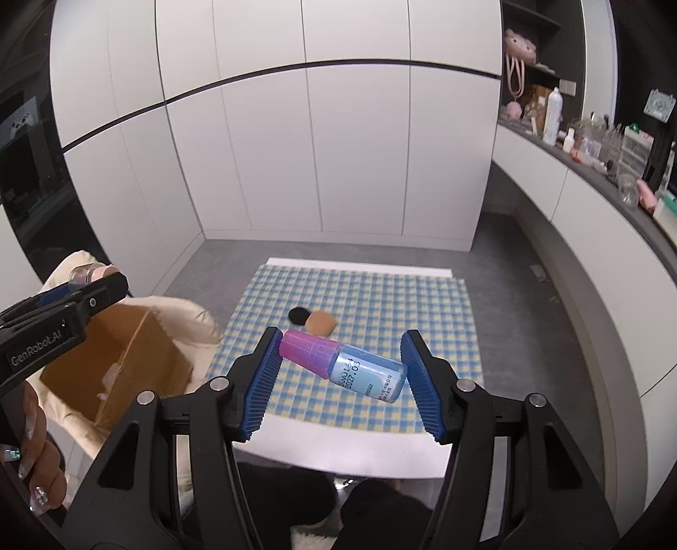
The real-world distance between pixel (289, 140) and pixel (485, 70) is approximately 1.030 metres.
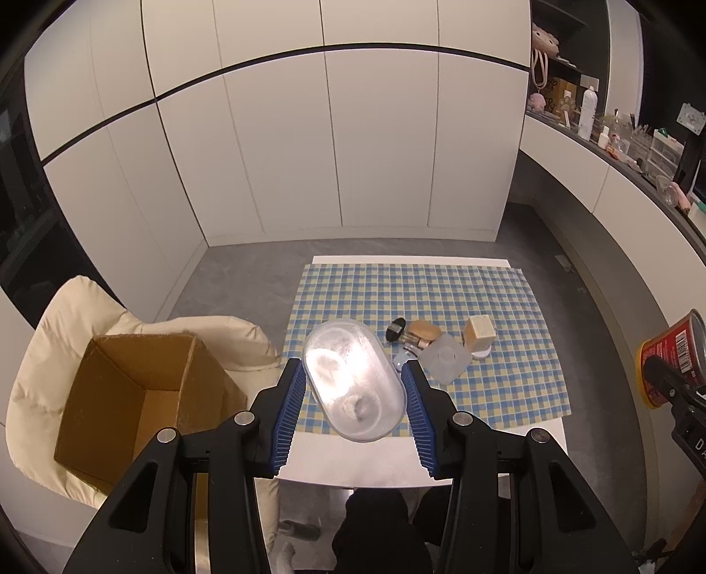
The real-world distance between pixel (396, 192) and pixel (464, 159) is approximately 0.387 metres.
